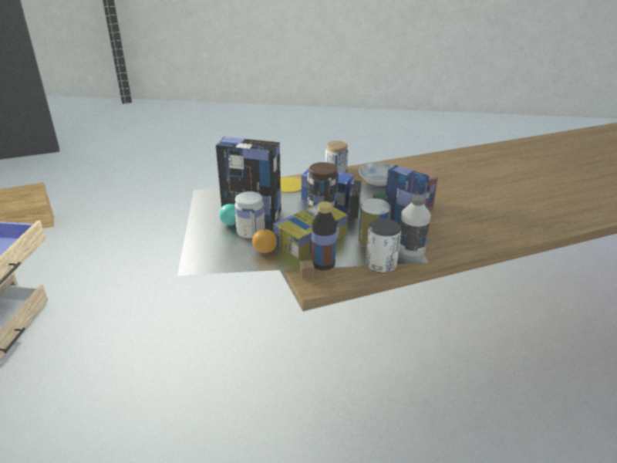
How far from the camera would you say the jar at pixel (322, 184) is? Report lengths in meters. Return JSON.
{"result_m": 1.38}
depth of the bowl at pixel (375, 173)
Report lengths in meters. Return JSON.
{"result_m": 1.67}
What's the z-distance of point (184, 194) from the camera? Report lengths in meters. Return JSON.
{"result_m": 2.90}
